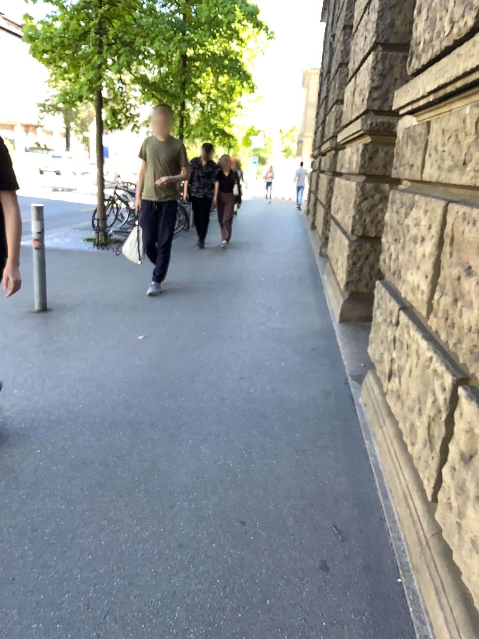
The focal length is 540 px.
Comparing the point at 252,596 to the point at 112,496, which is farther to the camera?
the point at 112,496

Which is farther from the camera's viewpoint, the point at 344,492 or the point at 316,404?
the point at 316,404

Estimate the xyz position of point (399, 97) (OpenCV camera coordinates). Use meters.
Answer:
(0.76, -1.05, 2.56)

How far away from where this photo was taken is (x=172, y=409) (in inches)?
120

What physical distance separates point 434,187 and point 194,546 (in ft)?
5.35

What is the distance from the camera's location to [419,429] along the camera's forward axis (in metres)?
1.96

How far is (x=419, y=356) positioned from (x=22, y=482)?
1.73 meters

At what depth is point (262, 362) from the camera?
3.83 m

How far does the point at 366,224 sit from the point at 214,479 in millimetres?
2944

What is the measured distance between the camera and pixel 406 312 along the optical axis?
2.33 metres

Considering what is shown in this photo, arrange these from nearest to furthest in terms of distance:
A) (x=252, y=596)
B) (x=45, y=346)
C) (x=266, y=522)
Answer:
(x=252, y=596)
(x=266, y=522)
(x=45, y=346)

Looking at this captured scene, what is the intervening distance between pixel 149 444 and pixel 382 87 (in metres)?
3.35

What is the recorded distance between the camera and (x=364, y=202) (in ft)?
15.4

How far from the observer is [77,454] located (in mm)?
2523

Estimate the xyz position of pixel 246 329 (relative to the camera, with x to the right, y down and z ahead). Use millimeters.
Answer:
(55, 101, 4570)

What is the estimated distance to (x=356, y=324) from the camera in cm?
483

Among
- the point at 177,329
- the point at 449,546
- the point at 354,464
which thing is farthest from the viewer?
the point at 177,329

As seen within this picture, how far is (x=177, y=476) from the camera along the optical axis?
2.39 m

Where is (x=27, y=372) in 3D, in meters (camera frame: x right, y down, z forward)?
(-1.37, 0.35, 3.46)

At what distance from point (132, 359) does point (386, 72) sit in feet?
9.58

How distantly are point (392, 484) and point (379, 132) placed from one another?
304 centimetres

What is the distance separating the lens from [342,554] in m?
1.97

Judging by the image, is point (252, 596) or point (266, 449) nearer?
point (252, 596)
